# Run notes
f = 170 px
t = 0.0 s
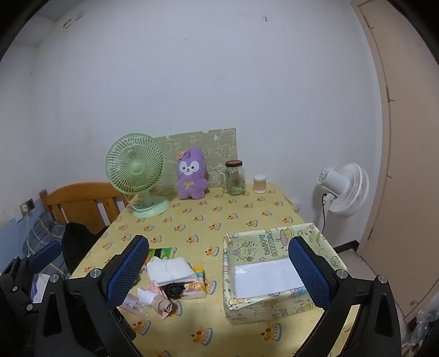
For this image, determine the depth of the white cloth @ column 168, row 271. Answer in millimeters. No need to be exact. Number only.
294
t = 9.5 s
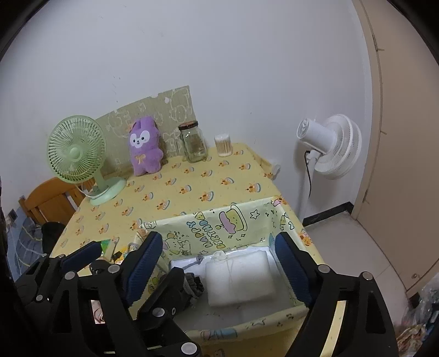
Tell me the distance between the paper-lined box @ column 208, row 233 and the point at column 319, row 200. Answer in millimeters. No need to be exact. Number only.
1046
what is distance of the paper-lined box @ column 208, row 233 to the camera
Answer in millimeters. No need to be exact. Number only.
234
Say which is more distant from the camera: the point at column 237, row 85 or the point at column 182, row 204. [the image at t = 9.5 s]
point at column 237, row 85
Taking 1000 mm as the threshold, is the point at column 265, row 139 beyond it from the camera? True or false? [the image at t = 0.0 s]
false
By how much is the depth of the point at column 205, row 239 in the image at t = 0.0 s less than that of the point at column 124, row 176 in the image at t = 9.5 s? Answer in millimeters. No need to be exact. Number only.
170
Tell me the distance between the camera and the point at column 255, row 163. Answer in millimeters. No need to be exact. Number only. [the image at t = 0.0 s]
815
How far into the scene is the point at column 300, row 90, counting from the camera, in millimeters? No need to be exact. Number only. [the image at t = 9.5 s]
610
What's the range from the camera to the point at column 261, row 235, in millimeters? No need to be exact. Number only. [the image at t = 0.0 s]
325
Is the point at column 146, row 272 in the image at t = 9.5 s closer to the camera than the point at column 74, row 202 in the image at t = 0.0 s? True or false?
true
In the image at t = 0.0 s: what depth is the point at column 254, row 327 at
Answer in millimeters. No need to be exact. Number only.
215
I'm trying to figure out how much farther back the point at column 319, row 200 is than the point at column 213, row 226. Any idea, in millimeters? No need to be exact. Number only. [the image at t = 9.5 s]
778
